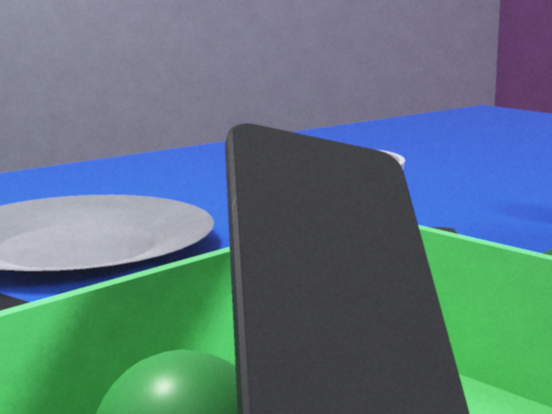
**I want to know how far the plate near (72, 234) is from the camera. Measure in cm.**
71 cm

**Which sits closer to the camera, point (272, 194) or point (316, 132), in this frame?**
Point (272, 194)

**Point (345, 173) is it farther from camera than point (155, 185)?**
No

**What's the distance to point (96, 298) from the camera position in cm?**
37 cm

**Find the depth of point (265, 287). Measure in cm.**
29 cm

